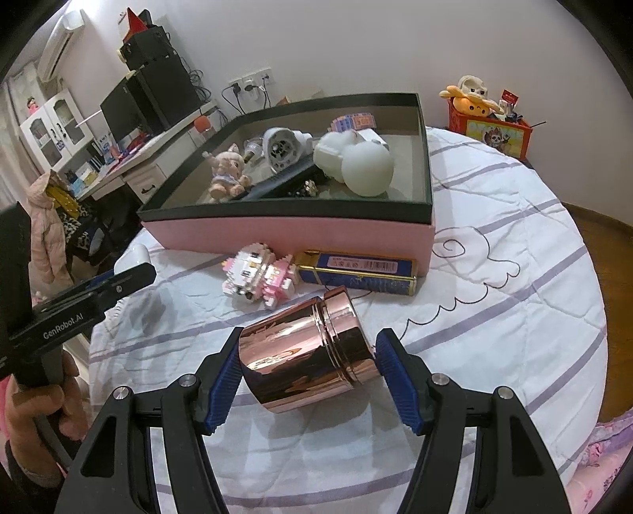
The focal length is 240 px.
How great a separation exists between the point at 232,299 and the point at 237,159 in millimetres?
176

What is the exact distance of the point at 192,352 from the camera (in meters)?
0.163

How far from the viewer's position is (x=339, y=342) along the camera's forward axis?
0.290ft

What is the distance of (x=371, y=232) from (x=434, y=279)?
56 millimetres

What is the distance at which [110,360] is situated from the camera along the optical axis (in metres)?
0.177

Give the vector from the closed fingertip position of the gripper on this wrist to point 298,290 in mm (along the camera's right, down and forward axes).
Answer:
(-11, -23, 44)

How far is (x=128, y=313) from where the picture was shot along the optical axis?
208mm

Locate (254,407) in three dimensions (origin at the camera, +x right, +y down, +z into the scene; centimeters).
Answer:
(-3.5, 8.3, 12.9)

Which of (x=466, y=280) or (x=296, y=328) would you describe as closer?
(x=296, y=328)

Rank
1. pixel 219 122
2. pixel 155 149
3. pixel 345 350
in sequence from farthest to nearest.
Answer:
pixel 219 122 → pixel 155 149 → pixel 345 350

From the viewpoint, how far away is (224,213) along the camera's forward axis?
0.551ft

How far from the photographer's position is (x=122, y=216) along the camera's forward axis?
1.286 m

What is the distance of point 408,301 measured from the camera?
0.145m

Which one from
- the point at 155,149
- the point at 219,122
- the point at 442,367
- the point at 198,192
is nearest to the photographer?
the point at 442,367

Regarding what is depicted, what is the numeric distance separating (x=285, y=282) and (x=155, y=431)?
0.158 m

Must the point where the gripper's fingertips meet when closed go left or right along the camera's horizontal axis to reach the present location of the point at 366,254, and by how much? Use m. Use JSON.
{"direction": "right", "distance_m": 0.034}

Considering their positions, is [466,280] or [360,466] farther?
[466,280]

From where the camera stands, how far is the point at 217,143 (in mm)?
307

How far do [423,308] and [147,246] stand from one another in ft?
1.058

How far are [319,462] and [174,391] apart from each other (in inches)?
3.46

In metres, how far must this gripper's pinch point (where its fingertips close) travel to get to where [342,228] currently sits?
0.065

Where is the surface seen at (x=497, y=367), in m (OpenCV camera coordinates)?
(0.106, 0.055, 0.102)

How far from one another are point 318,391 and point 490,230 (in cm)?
17.2

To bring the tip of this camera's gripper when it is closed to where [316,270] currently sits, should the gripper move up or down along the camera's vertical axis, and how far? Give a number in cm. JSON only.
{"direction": "up", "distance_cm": 3.7}

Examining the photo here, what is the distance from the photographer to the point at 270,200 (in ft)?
0.475

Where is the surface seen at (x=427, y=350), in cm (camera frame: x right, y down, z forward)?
(6.6, 4.6, 12.3)

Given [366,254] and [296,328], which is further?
[366,254]
